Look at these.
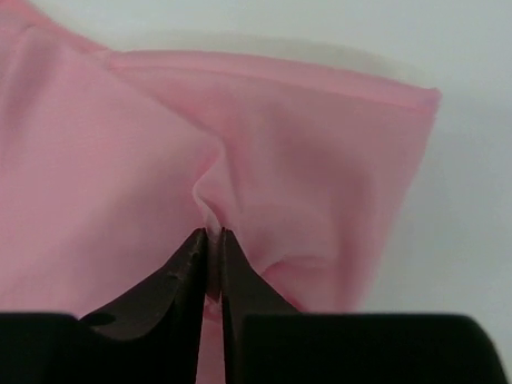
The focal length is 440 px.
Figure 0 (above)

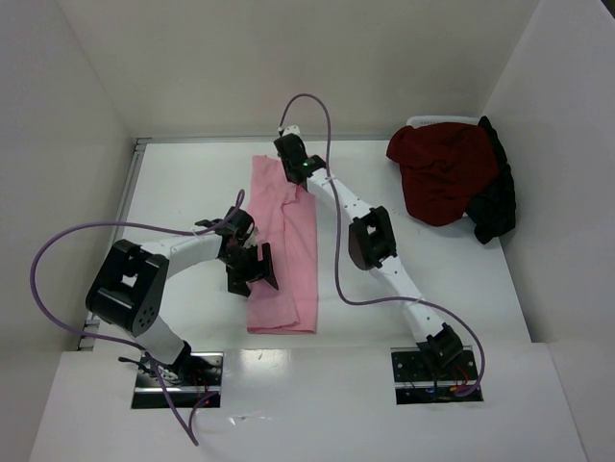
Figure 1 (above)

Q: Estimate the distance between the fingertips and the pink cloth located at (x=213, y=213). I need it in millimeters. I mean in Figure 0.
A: 16mm
